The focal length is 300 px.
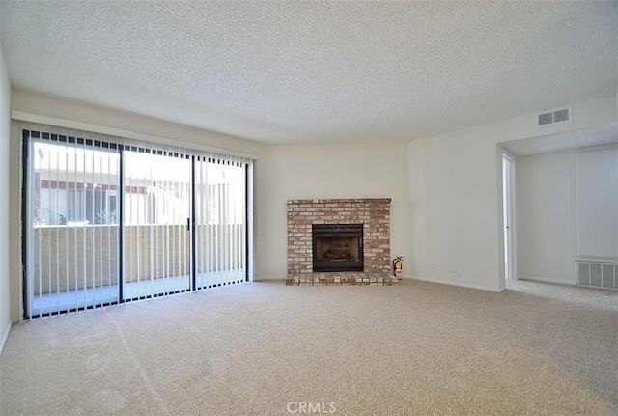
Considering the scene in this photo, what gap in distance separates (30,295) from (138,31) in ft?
9.84

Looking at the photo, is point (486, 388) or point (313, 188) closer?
point (486, 388)

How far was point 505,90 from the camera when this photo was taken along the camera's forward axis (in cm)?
323

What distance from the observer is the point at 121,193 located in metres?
3.83

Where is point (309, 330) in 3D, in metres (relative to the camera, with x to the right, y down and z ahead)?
(0.00, 1.17, 2.86)

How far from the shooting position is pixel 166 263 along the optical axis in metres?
4.21

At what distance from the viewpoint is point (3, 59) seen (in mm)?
2520

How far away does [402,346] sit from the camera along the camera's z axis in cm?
249

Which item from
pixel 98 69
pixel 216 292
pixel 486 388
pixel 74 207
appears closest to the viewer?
pixel 486 388

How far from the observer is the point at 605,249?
4.57 metres

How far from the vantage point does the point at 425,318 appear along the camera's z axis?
315 centimetres

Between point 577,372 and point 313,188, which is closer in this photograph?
point 577,372

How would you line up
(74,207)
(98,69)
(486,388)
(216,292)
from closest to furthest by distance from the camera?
(486,388) < (98,69) < (74,207) < (216,292)

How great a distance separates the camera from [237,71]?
9.08 ft

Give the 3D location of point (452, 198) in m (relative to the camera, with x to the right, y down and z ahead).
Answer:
(2.35, -0.16, 4.93)

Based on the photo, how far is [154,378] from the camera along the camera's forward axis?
2.03 metres

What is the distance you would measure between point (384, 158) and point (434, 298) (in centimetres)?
265

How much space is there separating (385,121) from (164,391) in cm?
391

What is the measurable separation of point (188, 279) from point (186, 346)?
211 cm

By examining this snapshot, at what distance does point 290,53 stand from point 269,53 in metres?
0.17

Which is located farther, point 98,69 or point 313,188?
point 313,188

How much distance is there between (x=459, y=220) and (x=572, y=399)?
3.33 m

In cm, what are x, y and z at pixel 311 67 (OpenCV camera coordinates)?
(2, -126, 269)
